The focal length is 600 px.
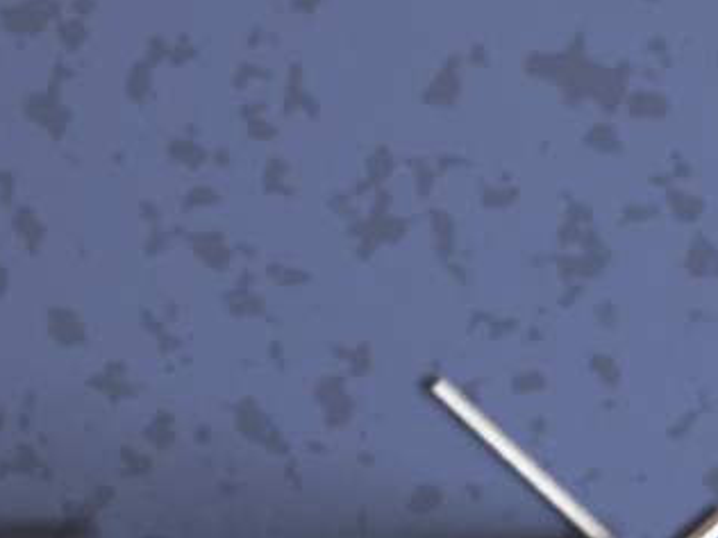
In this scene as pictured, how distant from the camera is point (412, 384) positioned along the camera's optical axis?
104mm

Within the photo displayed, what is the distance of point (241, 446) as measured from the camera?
0.106 m

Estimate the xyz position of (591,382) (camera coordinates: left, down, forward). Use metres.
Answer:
(-0.040, 0.020, 0.102)

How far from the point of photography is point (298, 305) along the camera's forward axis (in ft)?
0.336

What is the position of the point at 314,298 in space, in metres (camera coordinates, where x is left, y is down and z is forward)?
(0.008, 0.005, 0.102)

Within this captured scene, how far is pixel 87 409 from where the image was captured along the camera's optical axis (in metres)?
0.106

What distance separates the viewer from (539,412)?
10.3 cm

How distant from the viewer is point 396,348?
10.3cm

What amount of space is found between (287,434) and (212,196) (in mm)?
43

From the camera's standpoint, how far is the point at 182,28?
0.320 ft

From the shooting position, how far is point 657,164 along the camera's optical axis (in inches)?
3.83
